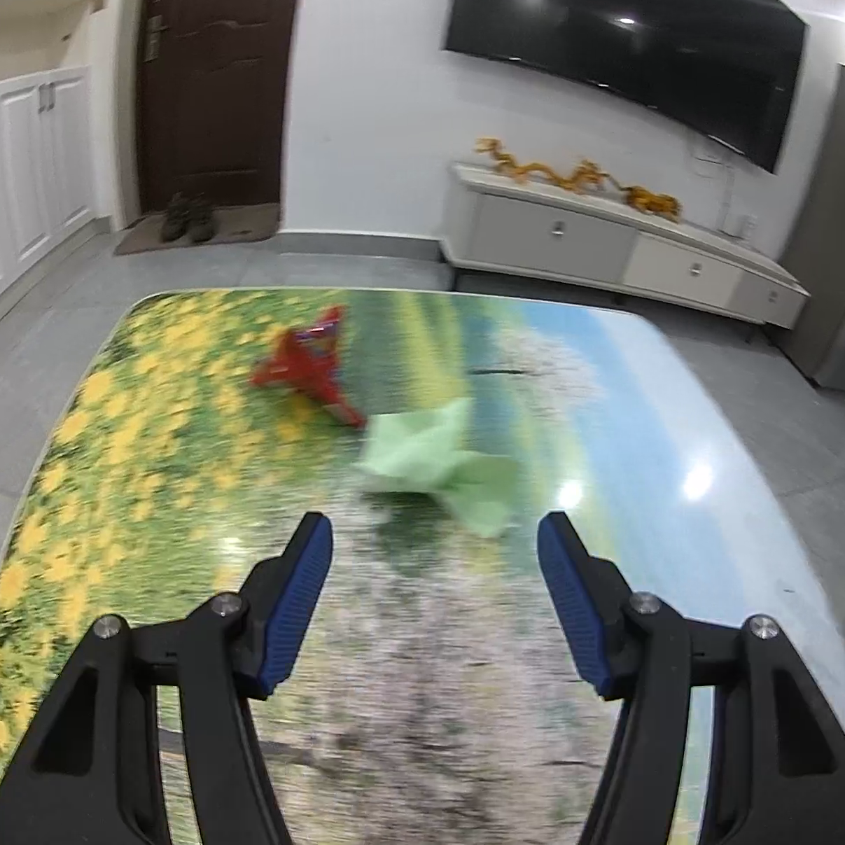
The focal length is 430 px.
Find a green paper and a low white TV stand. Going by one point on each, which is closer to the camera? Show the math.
Green paper: pixel (412, 451), depth ≈ 22.7 cm
Low white TV stand: pixel (537, 230), depth ≈ 127.9 cm
Comparison: 22.7 < 127.9
Closer: green paper
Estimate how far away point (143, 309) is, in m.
0.352
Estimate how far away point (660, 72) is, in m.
1.053
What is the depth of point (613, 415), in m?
0.333
